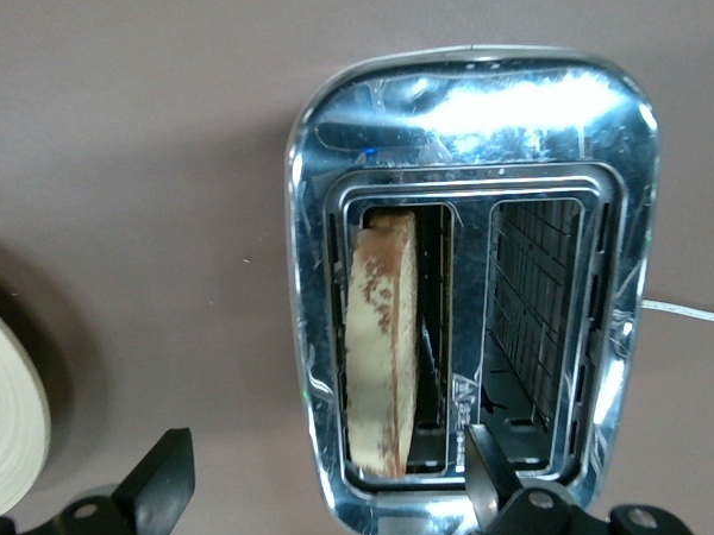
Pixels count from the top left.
Prompt: Depth of the toaster seen at (470, 112) from the viewer? Don't use digits.
Response: seventeen centimetres

Prompt: Along the viewing direction, how far away is the spot at pixel (706, 367)? Don't use digits.
Response: forty-one centimetres

Prompt: is the spot at pixel (195, 6) closer than 20 centimetres to the camera
Write 1 for yes and 0 for no.
Response: 0

Prompt: Depth estimate for the toast seen at (381, 342), please. Don't use digits.
Response: seventeen centimetres

Prompt: The spot at pixel (625, 509) — depth? Don't use digits.
Response: ten centimetres

